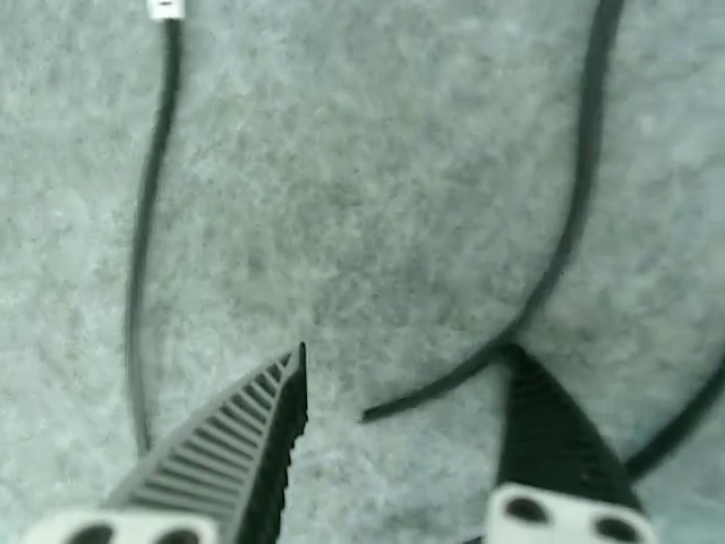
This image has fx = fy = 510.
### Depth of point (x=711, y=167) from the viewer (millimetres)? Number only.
102

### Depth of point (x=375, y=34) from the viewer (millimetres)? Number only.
121

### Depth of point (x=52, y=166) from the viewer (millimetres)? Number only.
158

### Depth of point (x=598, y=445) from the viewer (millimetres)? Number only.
90

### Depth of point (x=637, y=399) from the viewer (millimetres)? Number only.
112

